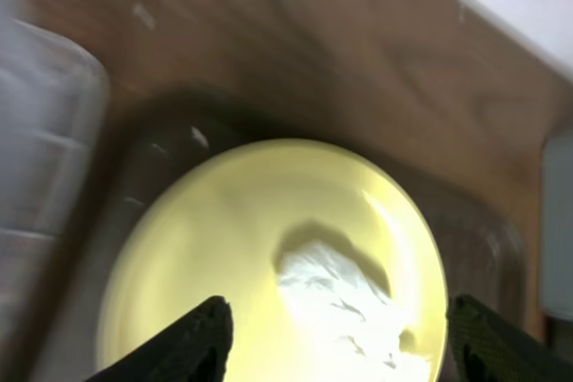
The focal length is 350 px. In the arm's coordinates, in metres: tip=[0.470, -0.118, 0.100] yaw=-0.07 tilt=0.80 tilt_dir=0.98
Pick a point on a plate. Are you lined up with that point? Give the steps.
Plate: pixel (285, 192)
Where the gripper would land, going straight down: (247, 290)
Gap right in the picture ≈ 0.017 m
Gap up in the picture ≈ 0.054 m
Picture right, in the arm's axes = (cos(yaw), sin(yaw)) = (cos(-0.07), sin(-0.07)) = (0.998, -0.070)
Picture up, in the arm's axes = (-sin(yaw), cos(yaw)) = (0.070, 0.998)
Move = gap right × picture right + gap up × picture up = 0.017 × (0.998, -0.070) + 0.054 × (0.070, 0.998) = (0.021, 0.053) m
Target = tip + move = (0.470, -0.118) + (0.021, 0.053) = (0.491, -0.065) m
Length of the move = √(0.021² + 0.053²) = 0.057 m
Lined up (within 0.02 m)? 0.057 ≥ 0.02, so no
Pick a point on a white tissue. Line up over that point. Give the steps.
White tissue: pixel (340, 306)
Where the gripper would land, going straight down: (247, 290)
Gap right in the picture ≈ 0.054 m
Gap up in the picture ≈ -0.010 m
Picture right, in the arm's axes = (cos(yaw), sin(yaw)) = (cos(-0.07), sin(-0.07)) = (0.998, -0.070)
Picture up, in the arm's axes = (-sin(yaw), cos(yaw)) = (0.070, 0.998)
Move = gap right × picture right + gap up × picture up = 0.054 × (0.998, -0.070) + (-0.010) × (0.070, 0.998) = (0.053, -0.014) m
Target = tip + move = (0.470, -0.118) + (0.053, -0.014) = (0.523, -0.132) m
Length of the move = √(0.053² + (-0.014)²) = 0.055 m
Already lined up (within 0.02 m)? 0.055 ≥ 0.02, so no
